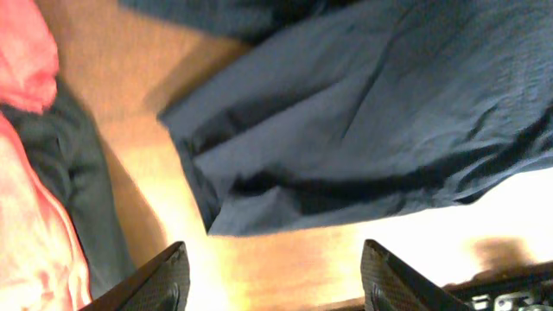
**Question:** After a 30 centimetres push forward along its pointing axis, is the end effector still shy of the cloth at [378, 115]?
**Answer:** no

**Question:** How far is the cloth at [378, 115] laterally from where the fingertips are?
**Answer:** right: 12.3 centimetres

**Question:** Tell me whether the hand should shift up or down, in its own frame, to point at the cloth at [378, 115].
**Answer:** down

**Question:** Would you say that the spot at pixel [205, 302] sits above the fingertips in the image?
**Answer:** no

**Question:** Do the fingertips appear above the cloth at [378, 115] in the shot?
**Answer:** no

